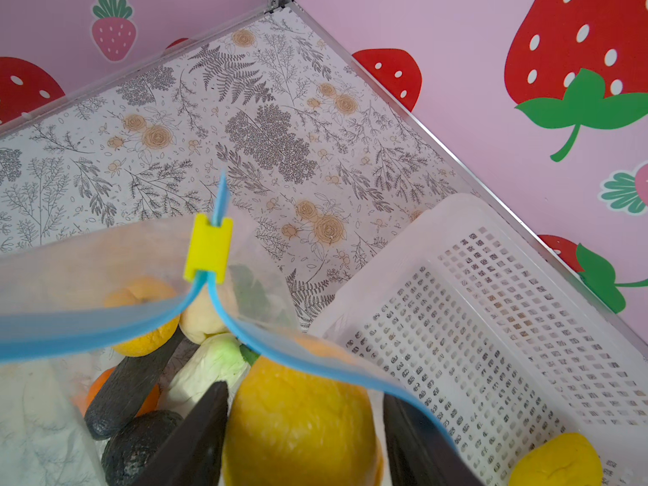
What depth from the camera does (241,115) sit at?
44.1cm

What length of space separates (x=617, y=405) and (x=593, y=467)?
0.07 meters

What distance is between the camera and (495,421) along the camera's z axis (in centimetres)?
37.0

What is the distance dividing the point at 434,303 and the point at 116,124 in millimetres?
510

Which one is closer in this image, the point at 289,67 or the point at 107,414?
the point at 107,414

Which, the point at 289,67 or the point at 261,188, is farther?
the point at 289,67

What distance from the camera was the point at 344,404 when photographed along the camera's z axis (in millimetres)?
84

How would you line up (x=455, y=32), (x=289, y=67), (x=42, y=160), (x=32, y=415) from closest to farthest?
(x=32, y=415) → (x=42, y=160) → (x=455, y=32) → (x=289, y=67)

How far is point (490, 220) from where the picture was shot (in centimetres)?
33.6

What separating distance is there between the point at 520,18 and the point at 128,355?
0.55m

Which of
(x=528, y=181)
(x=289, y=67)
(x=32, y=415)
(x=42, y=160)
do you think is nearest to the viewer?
(x=32, y=415)

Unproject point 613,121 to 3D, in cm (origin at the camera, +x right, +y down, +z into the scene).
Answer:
(33.6, -13.4, 35.3)

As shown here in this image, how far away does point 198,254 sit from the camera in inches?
3.15

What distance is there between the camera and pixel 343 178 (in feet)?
1.45

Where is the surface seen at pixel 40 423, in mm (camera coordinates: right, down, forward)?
(-289, 172, 277)

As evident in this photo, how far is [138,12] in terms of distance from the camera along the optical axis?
1.397ft

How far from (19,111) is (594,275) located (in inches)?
35.93

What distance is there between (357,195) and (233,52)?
0.32 metres

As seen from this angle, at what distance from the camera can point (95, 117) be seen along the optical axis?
391 mm

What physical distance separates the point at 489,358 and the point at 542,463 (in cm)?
10.3

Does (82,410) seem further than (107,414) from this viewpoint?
Yes

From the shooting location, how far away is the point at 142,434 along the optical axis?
8.90 inches

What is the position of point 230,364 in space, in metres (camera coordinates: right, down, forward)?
(-0.087, 0.104, 0.260)
